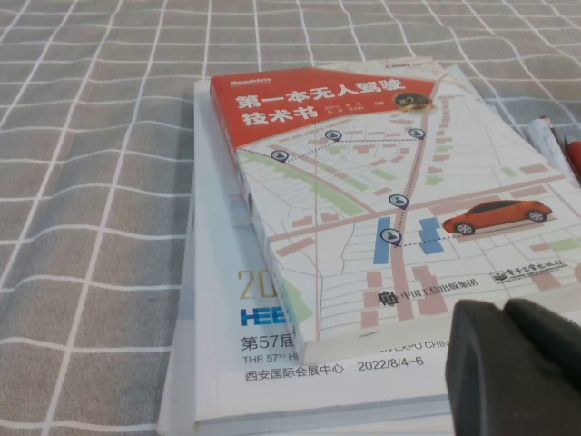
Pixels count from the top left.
Verify: pixel x=280, y=364 has smaller depth from the camera than pixel x=153, y=229. -> Yes.
Identify whichever of pixel x=139, y=123 and pixel x=172, y=305 lies farther from the camera. -> Pixel x=139, y=123.
What's the spatial distance between pixel x=153, y=229 and pixel x=422, y=130? -> 17.3cm.
Which sits further from the lens, pixel x=188, y=135 or pixel x=528, y=203? -> Pixel x=188, y=135.
How far back from the lens is pixel x=422, y=130? -> 34.1cm.
how far between pixel x=528, y=203 and pixel x=280, y=364 -> 15.6cm.
